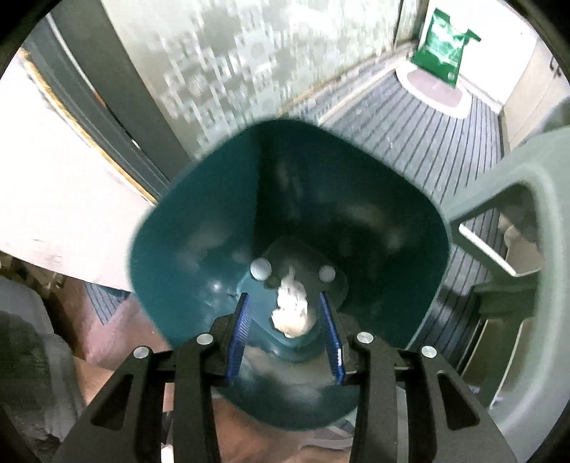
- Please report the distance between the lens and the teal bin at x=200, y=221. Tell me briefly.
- From the viewpoint of this photo, the teal bin at x=200, y=221 is 0.230 m away.
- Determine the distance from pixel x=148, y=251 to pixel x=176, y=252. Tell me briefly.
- A string stretched from pixel x=148, y=251 to pixel x=176, y=252 would measure 0.045 m.
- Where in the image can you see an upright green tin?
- I can't tell, because I don't see any upright green tin.
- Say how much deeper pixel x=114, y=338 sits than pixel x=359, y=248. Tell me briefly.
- Depth-wise, pixel x=114, y=338 exceeds pixel x=359, y=248 by 0.241 m.
